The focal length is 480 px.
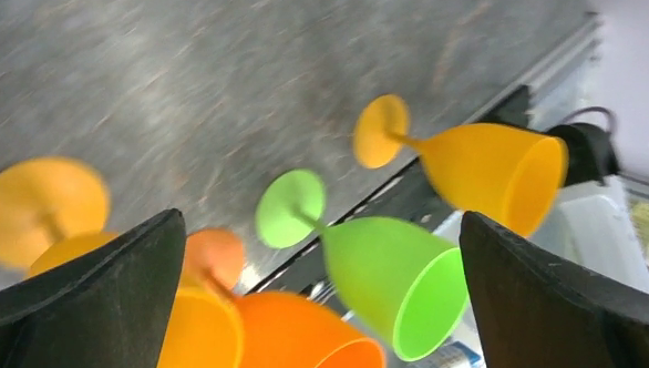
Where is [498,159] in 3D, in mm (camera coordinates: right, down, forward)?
(128, -19, 350)

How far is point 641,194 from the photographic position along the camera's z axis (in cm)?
79.8

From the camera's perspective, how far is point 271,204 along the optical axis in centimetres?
41.7

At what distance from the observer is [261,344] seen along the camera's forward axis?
0.280 m

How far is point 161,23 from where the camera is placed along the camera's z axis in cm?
30.5

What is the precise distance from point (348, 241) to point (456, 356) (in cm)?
44.8

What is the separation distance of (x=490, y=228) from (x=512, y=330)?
0.089 feet

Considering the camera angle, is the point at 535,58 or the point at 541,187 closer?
the point at 541,187

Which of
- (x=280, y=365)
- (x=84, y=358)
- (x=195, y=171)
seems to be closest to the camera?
(x=84, y=358)

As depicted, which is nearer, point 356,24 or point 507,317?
point 507,317

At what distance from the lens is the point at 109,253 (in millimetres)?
107

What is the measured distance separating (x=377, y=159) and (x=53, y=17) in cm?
31.0

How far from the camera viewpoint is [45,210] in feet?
0.977

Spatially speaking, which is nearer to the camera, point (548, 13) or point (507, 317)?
point (507, 317)

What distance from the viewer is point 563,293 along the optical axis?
0.282 feet

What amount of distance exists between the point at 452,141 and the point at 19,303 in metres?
0.346

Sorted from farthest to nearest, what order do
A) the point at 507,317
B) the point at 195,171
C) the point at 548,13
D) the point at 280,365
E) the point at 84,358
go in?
the point at 548,13
the point at 195,171
the point at 280,365
the point at 507,317
the point at 84,358

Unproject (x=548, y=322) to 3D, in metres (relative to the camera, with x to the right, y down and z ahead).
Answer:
(0.042, 0.026, 0.090)

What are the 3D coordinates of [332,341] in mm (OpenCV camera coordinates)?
(5, 88, 271)

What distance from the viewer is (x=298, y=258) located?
1.524ft

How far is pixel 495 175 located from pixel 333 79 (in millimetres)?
160

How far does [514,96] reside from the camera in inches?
24.29

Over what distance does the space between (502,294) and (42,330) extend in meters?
0.094
